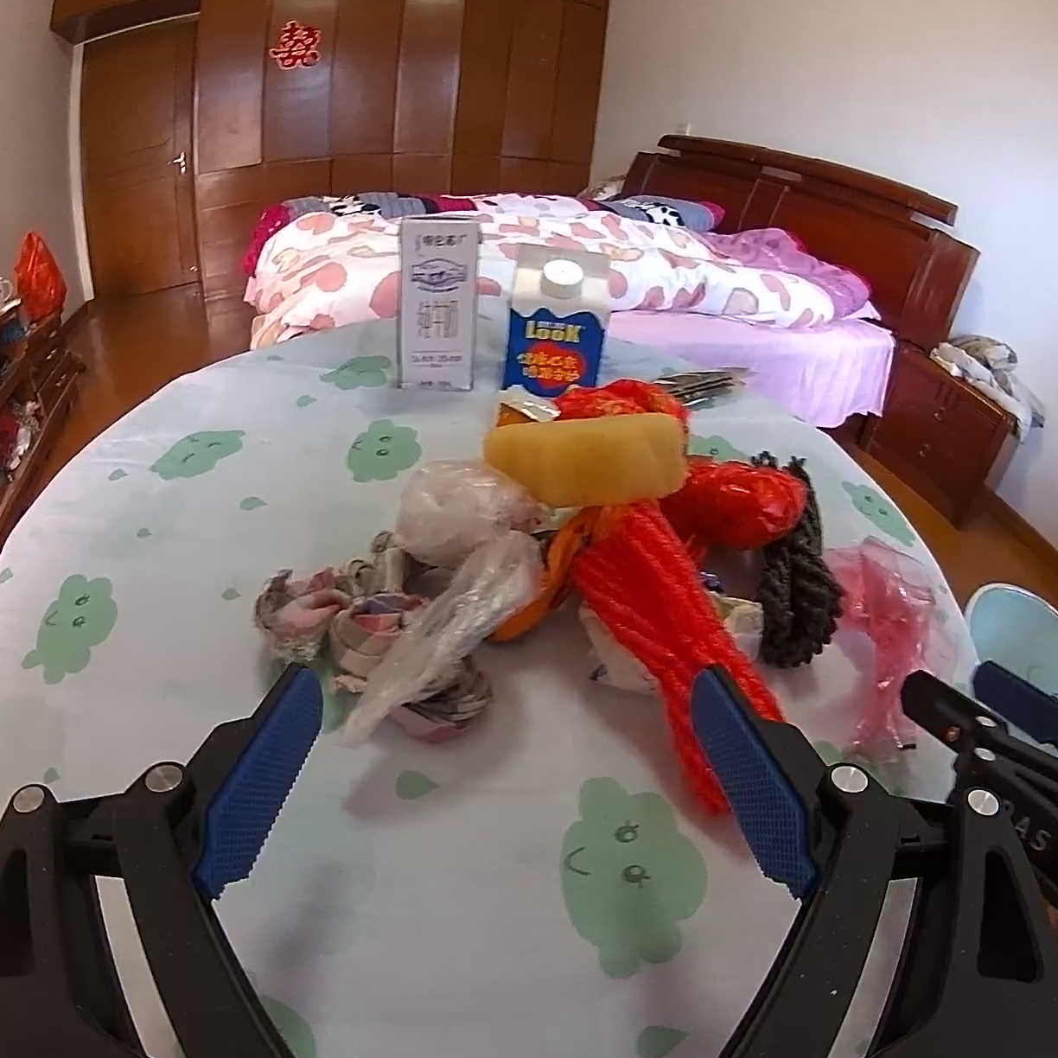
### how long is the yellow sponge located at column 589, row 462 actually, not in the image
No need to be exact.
About 7 centimeters, I think.

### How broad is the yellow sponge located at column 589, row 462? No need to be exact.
About 3 centimeters, judging by the image.

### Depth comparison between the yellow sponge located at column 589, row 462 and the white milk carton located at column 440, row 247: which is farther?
The white milk carton is more distant.

